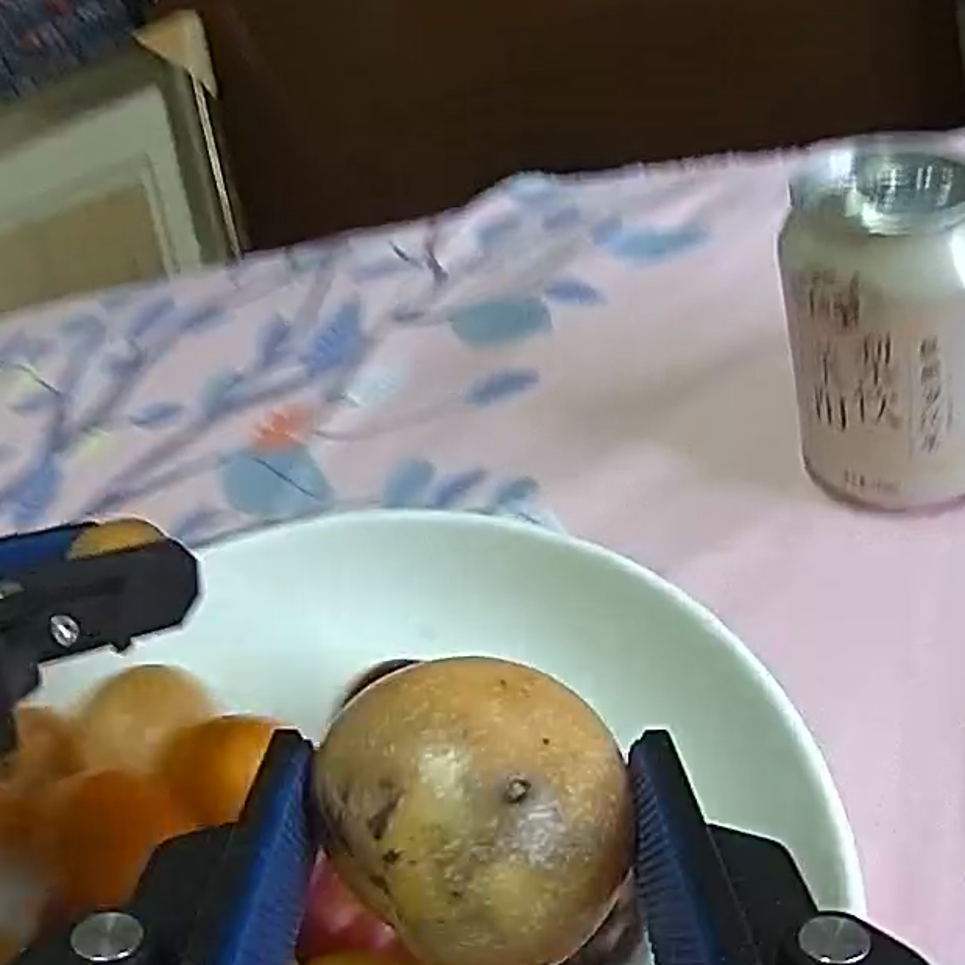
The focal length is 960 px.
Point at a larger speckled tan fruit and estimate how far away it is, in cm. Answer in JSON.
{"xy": [471, 820], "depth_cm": 10.5}
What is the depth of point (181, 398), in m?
0.432
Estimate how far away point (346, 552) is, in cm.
27.0
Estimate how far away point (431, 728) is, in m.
0.113
